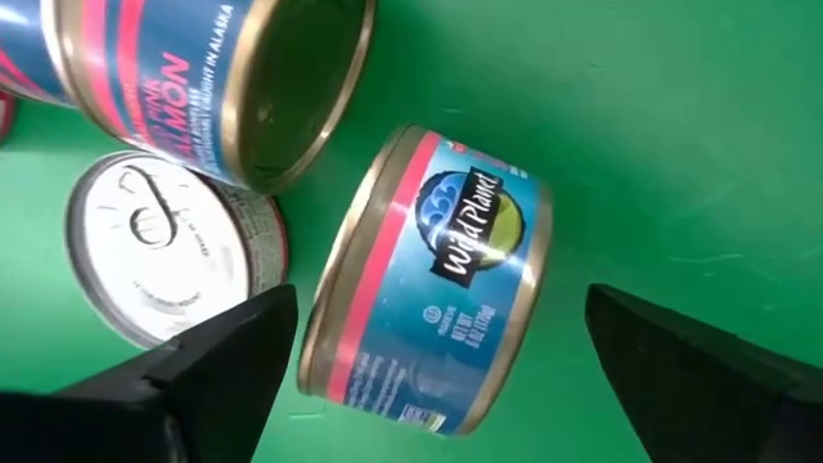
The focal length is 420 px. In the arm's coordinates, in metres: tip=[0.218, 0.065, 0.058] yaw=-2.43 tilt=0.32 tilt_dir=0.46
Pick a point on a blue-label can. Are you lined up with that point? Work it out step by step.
Blue-label can: pixel (215, 79)
Going straight down, the gripper lands at: (449, 300)
Offset right in the image ≈ -0.047 m
Offset up in the image ≈ 0.054 m
Image right, in the arm's axes = (cos(yaw), sin(yaw)) = (cos(-2.43), sin(-2.43)) = (-0.757, -0.653)
Image up, in the arm's axes = (-sin(yaw), cos(yaw)) = (0.653, -0.757)
Move = offset right · image right + offset up · image up = -0.047 · (-0.757, -0.653) + 0.054 · (0.653, -0.757) = (0.071, -0.010) m
Target = tip + move = (0.218, 0.065) + (0.071, -0.010) = (0.289, 0.055) m
Length of the move = √(0.071² + (-0.010)²) = 0.072 m
Lined up (within 0.02 m)? 0.072 ≥ 0.02, so no
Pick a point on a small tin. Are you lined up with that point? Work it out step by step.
Small tin: pixel (432, 274)
Going straight down, the gripper lands at: (449, 300)
Offset right in the image ≈ 0.000 m
Offset up in the image ≈ 0.014 m
Image right, in the arm's axes = (cos(yaw), sin(yaw)) = (cos(-2.43), sin(-2.43)) = (-0.757, -0.653)
Image up, in the arm's axes = (-sin(yaw), cos(yaw)) = (0.653, -0.757)
Move = offset right · image right + offset up · image up = 0.000 · (-0.757, -0.653) + 0.014 · (0.653, -0.757) = (0.009, -0.011) m
Target = tip + move = (0.218, 0.065) + (0.009, -0.011) = (0.227, 0.054) m
Length of the move = √(0.009² + (-0.011)²) = 0.014 m
Lined up (within 0.02 m)? 0.014 < 0.02, so yes
